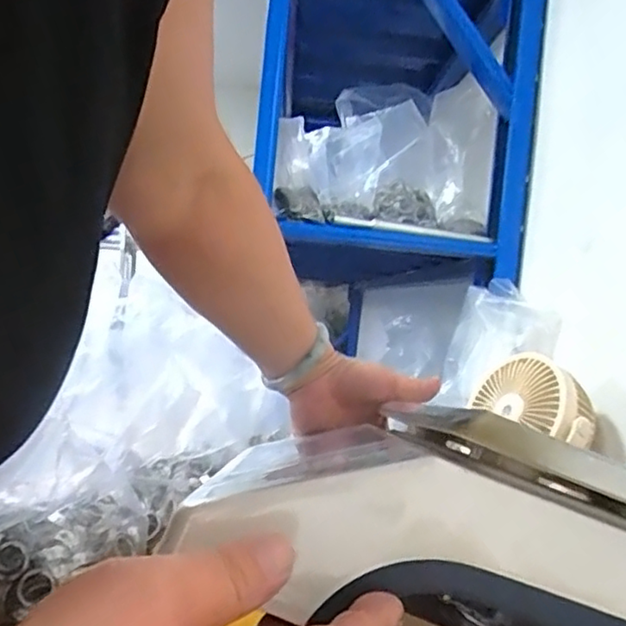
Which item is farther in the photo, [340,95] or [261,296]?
[340,95]

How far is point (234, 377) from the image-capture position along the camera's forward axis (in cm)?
66.7

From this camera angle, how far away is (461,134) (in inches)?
42.02

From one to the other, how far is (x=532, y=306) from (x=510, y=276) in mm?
61

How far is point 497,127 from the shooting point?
0.996 m

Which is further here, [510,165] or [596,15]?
[510,165]

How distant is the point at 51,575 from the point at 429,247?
75.1 cm

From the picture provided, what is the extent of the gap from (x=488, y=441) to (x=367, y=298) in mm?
951

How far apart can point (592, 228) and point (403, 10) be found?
52.1 centimetres

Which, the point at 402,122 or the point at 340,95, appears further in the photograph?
the point at 340,95

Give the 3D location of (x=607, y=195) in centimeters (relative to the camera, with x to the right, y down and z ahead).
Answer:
(30.5, -12.2, 65.6)

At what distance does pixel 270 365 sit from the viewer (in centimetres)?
49.2

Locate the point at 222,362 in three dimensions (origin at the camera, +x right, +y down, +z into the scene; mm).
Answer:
(-95, 52, 668)

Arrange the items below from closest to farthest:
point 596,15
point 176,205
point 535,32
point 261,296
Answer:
point 176,205, point 261,296, point 596,15, point 535,32

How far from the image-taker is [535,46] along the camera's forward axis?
904 mm

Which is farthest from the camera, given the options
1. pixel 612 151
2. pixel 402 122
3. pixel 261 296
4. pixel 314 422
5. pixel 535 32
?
pixel 402 122

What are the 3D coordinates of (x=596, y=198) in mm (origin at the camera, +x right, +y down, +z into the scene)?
(306, -123, 683)

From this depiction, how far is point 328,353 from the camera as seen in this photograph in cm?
52.2

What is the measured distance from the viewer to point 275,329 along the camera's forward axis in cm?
46.7

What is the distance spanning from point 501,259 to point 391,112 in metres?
0.293

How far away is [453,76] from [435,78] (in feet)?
0.141

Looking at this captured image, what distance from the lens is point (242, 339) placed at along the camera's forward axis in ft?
1.534

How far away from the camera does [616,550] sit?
9.19 inches
